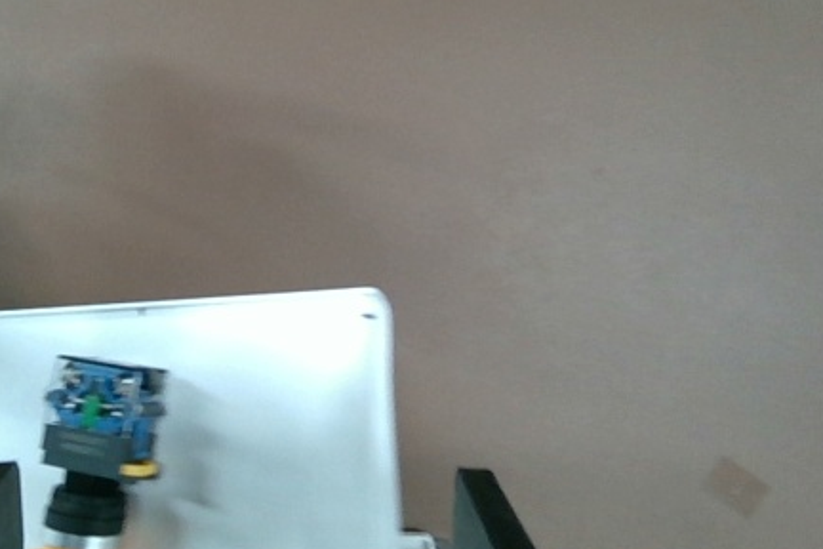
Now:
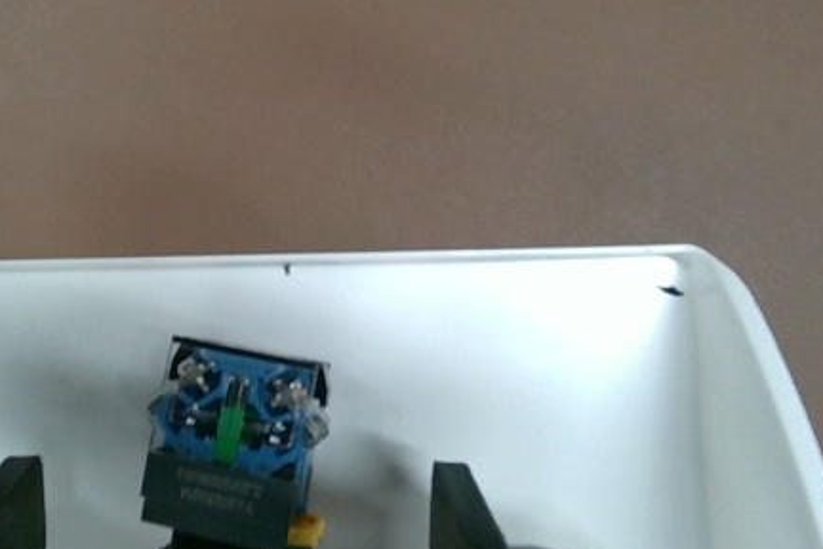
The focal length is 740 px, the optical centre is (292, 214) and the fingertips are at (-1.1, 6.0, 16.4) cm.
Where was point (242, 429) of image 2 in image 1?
[97, 408]
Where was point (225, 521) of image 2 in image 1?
[88, 462]
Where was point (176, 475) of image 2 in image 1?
[58, 435]
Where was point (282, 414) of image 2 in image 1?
[121, 398]
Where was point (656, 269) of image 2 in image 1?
[357, 303]
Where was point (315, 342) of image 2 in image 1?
[159, 356]
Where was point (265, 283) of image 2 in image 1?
[130, 320]
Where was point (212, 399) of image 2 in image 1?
[81, 391]
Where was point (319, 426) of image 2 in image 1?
[152, 406]
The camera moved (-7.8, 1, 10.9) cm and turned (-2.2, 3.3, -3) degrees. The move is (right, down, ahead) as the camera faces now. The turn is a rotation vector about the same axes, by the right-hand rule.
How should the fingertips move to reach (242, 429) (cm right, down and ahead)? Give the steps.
In image 1: (97, 408)
Lens distortion: small
Without the rotation = (97, 408) rotated by (2.2, -3.3, 3) degrees = (43, 369)
Disparity in x = 43 - 242 = -199 px
Pixels from centre = 43 - 292 = -249 px
Depth = (focal length * move right - pixels from centre * move ahead) / disparity = (740 * (-7.8) - (-249) * 10.9) / (-199) = (-5772 - (-2714.1)) / (-199) = -3057.9 / (-199) = 15.4 cm
Right of the camera = (x - centre x) * depth / focal length = (242 - 292) * 15.4 / 740 = -1.0 cm
Down from the camera = (y - centre y) * depth / focal length = (429 - 214) * 15.4 / 740 = 4.5 cm
Offset = (right, down, depth) - fingertips = (-1.0, 4.5, 15.4) - (-1.1, 6.0, 16.4) = (0.1, -1.5, -1.0) cm
If I closed now, would that point be between the fingertips? maybe
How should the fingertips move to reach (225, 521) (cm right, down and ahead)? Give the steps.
In image 1: (88, 462)
Lens distortion: small
Without the rotation = (88, 462) rotated by (2.2, -3.3, 3) degrees = (32, 423)
Disparity in x = 32 - 225 = -193 px
Pixels from centre = 32 - 292 = -260 px
Depth = (focal length * move right - pixels from centre * move ahead) / disparity = (740 * (-7.8) - (-260) * 10.9) / (-193) = (-5772 - (-2834)) / (-193) = -2938 / (-193) = 15.2 cm
Right of the camera = (x - centre x) * depth / focal length = (225 - 292) * 15.2 / 740 = -1.4 cm
Down from the camera = (y - centre y) * depth / focal length = (521 - 214) * 15.2 / 740 = 6.3 cm
Offset = (right, down, depth) - fingertips = (-1.4, 6.3, 15.2) - (-1.1, 6.0, 16.4) = (-0.3, 0.3, -1.2) cm
If I closed now, would that point be between the fingertips? yes
